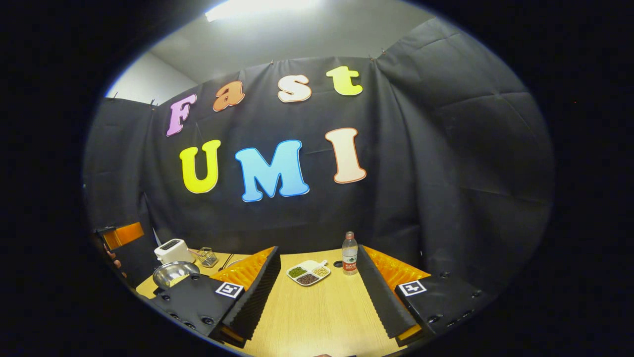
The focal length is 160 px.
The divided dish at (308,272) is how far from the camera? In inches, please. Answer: 22.1 in
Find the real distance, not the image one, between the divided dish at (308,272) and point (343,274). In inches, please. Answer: 5.8 in
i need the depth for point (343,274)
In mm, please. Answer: 535 mm
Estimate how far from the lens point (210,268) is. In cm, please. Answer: 56.6 cm
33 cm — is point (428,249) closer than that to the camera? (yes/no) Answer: no
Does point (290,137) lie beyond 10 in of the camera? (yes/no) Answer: yes
